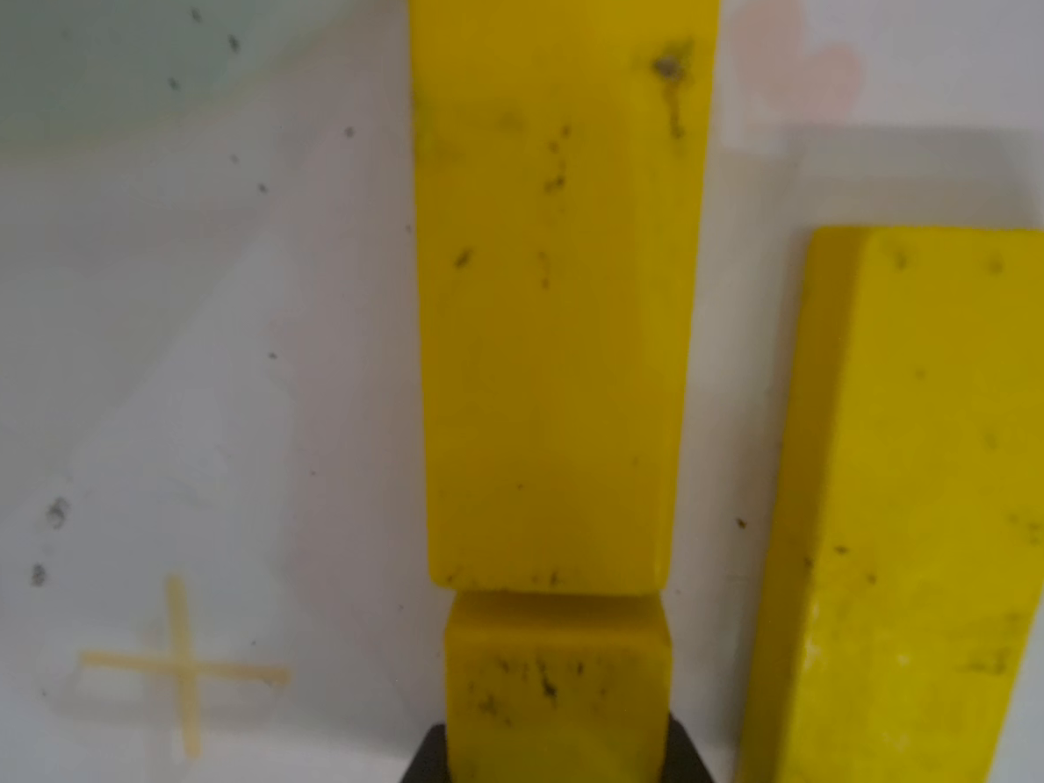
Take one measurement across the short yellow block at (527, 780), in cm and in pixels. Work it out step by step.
Actual size ~ 2.8 cm
Edges: (452, 780), (658, 780)
Apparent size = 658 - 452 = 206 px
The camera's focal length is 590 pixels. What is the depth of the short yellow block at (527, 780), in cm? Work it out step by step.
Distance = focal length * actual size / apparent size = 590 * 2.8 / 206 = 8.0 cm
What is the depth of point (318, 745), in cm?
9.9
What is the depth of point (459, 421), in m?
0.065
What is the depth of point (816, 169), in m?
0.072
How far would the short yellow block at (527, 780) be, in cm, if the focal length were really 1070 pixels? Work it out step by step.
Distance = focal length * actual size / apparent size = 1070 * 2.8 / 206 = 14.5 cm
